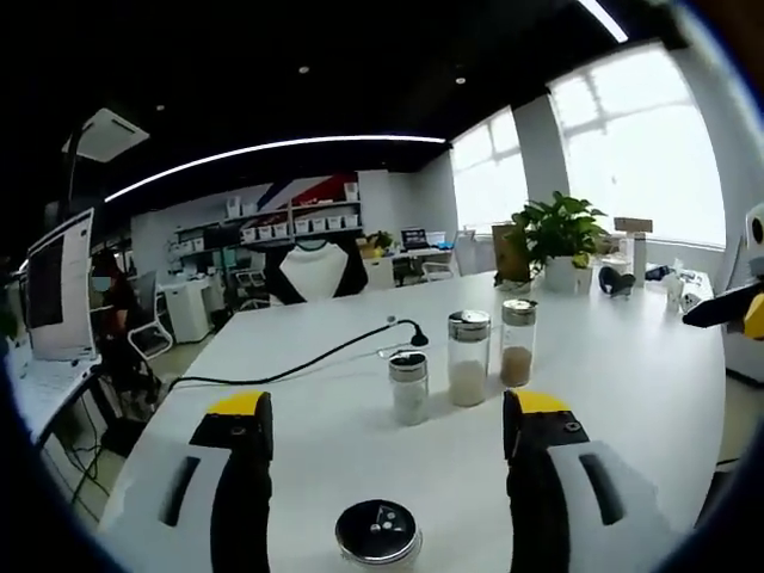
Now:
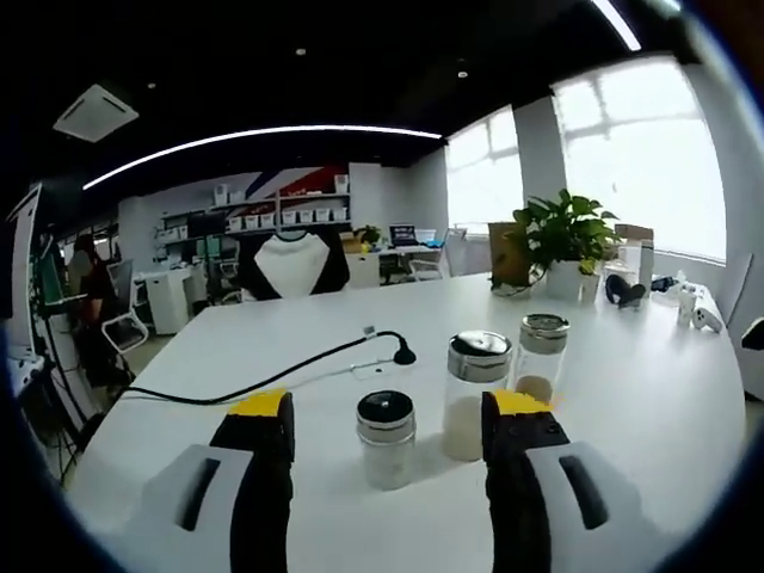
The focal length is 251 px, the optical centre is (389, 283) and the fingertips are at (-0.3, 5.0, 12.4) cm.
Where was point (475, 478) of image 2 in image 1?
[477, 423]
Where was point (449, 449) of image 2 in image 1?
[454, 398]
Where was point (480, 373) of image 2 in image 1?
[469, 333]
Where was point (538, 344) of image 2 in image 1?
[516, 319]
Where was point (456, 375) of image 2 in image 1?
[453, 336]
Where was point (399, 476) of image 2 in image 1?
[419, 411]
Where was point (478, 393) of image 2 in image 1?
[474, 358]
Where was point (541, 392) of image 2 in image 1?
[521, 357]
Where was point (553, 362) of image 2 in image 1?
[529, 333]
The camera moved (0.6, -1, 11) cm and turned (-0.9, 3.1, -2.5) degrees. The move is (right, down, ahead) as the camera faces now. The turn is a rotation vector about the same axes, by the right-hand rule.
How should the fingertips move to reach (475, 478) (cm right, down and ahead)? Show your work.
In image 1: (477, 423)
Lens distortion: too large to triangulate
Depth ~ 16.8 cm
Right of the camera ~ 7.9 cm
Down from the camera ~ 17.7 cm
Offset = (right, down, depth) - fingertips = (7.9, 17.7, 16.8) - (-0.3, 5.0, 12.4) = (8.2, 12.7, 4.4) cm
Would closing now pinch that exact spot? no
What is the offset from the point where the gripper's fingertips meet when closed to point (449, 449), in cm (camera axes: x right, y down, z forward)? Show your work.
In image 1: (454, 398)
Lens distortion: too large to triangulate
Depth ~ 20.0 cm
Right of the camera ~ 5.8 cm
Down from the camera ~ 16.1 cm
Offset = (right, down, depth) - fingertips = (5.8, 16.1, 20.0) - (-0.3, 5.0, 12.4) = (6.1, 11.1, 7.6) cm
Would closing now pinch that exact spot? no
